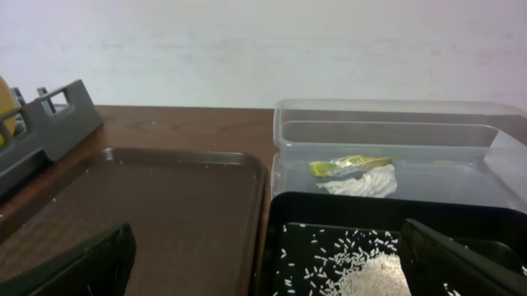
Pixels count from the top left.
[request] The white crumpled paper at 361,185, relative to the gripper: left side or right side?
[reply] right
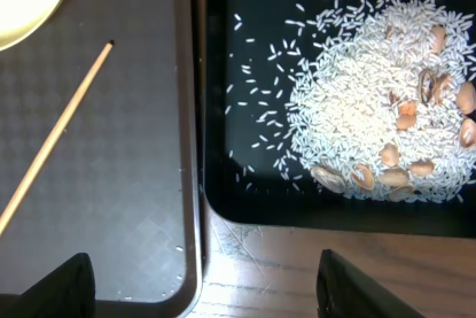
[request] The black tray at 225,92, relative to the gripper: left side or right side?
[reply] right
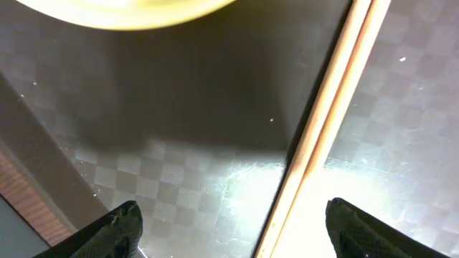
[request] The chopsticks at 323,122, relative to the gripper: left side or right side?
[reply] right
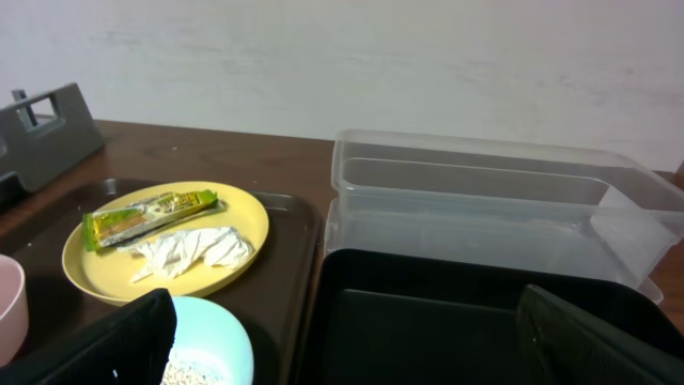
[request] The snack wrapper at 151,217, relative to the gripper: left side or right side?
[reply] left
